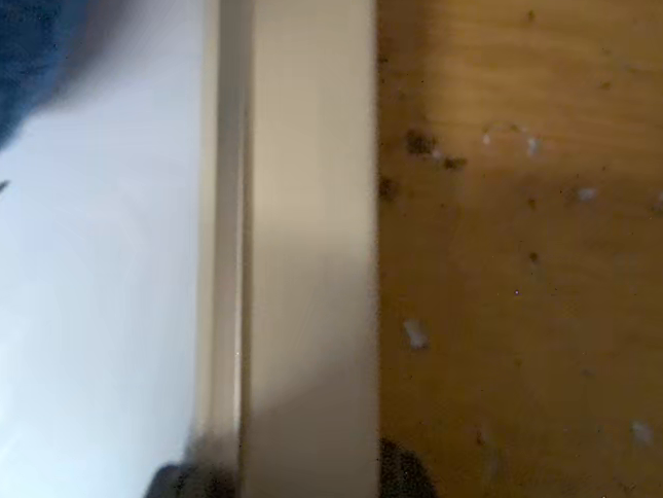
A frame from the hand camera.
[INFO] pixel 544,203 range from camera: 11 cm
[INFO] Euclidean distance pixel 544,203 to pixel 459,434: 3 cm
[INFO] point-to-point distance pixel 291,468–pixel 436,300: 3 cm
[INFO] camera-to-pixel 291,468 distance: 9 cm
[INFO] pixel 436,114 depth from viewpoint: 11 cm
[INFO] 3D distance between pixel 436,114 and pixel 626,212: 3 cm
